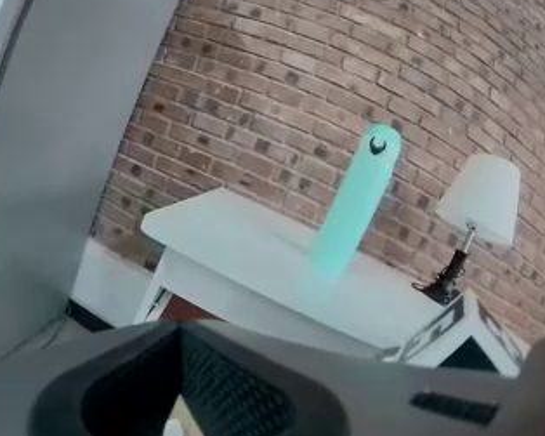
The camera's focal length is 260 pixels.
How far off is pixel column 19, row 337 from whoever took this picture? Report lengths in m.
0.515
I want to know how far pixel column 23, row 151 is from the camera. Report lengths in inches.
12.7
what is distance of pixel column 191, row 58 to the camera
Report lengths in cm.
72.9
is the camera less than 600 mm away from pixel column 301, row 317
yes
